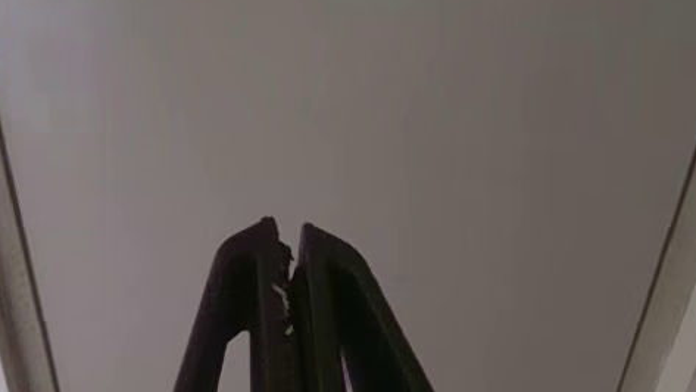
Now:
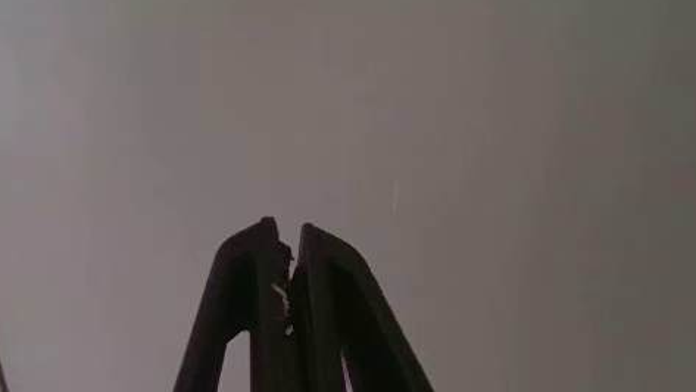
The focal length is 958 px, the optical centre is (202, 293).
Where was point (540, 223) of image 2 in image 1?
[481, 99]
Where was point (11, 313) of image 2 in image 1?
[35, 186]
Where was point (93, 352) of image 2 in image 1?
[105, 224]
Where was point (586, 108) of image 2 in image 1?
out of view
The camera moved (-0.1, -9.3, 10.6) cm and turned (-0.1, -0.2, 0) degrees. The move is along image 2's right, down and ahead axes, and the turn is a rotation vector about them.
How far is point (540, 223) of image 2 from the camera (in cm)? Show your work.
Match in image 1: (481, 99)
Lens distortion: small
With the camera's turn undone = (481, 99) rotated by (0.1, 0.2, 0) degrees = (485, 97)
Shift in y = 97 - 223 = -126 px
Pixels from centre = 97 - 293 = -196 px
Depth = (focal length * move down - pixels from centre * move ahead) / shift = (958 * (-9.3) - (-196) * 10.6) / (-126) = (-8909.4 - (-2077.6)) / (-126) = -6831.8 / (-126) = 54.2 cm
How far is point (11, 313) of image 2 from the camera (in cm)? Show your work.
Match in image 1: (35, 186)
Lens distortion: small
With the camera's turn undone = (35, 186) rotated by (0.1, 0.2, 0) degrees = (38, 184)
Shift in y = 184 - 313 = -129 px
Pixels from centre = 184 - 293 = -109 px
Depth = (focal length * move down - pixels from centre * move ahead) / shift = (958 * (-9.3) - (-109) * 10.6) / (-129) = (-8909.4 - (-1155.4)) / (-129) = -7754 / (-129) = 60.1 cm
